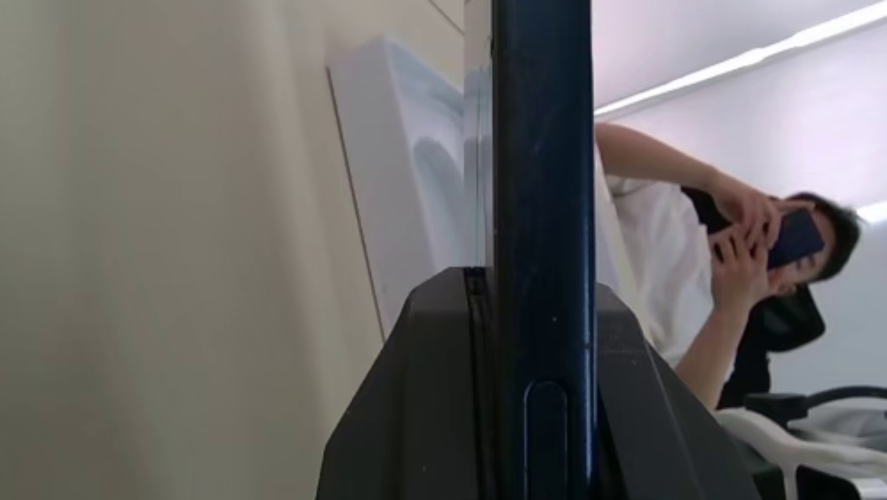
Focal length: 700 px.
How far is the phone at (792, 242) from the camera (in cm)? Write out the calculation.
True size ~ 6.4 cm
Edge pixels: (782, 217), (798, 258)
Size in the image = sqrt((798 - 782)**2 + (258 - 217)**2) = 44 px
Depth = focal length * true size / size in the image = 700 * 6.4 / 44 = 101.8 cm
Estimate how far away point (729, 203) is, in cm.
101.1
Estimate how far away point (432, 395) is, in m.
0.068
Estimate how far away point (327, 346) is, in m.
0.211
